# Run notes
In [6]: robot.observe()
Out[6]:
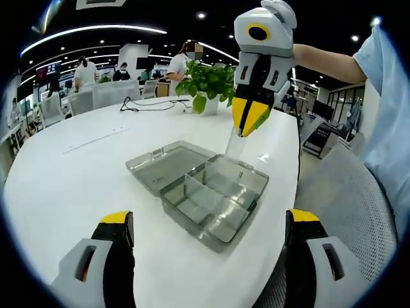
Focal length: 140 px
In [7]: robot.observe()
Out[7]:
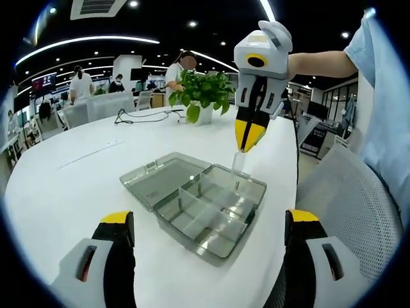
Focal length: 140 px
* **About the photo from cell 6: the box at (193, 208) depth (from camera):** 21.0 centimetres
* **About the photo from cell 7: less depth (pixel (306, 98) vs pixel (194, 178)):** pixel (194, 178)
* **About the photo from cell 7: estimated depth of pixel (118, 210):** 18.6 centimetres
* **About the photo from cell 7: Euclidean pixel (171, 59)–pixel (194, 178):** 596.6 centimetres
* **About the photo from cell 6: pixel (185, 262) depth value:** 13.0 centimetres
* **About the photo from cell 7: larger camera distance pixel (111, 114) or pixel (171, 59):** pixel (171, 59)
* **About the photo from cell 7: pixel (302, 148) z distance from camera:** 251.8 centimetres
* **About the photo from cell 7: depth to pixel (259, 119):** 18.3 centimetres
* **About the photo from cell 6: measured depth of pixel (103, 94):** 75.1 centimetres
